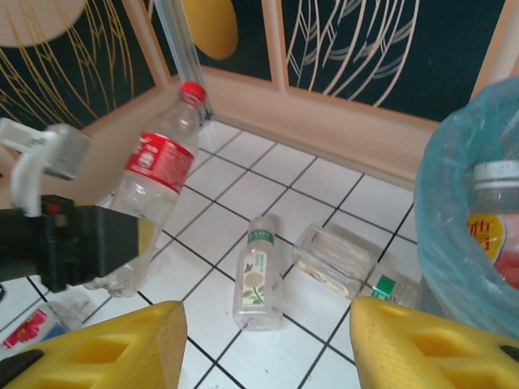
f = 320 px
For which would a laser rangefinder at the camera measure a shorter light flight time: the green-labelled bottle at <259, 275> or the white-capped bottle at <496, 227>? The white-capped bottle.
If the image were spun a whole turn in its own plane, would the green-labelled bottle at <259, 275> lie to the right or left of the white-capped bottle at <496, 227>? Left.
Suppose I mirror this picture across its vertical axis. Would the blue-bagged bin at <454, 243> then appear on the left or right? Left.
If the green-labelled bottle at <259, 275> were perfectly sharp in this shot, would any blur on the white-capped bottle at <496, 227> come from it being behind the focus or in front of the focus? In front of the focus.
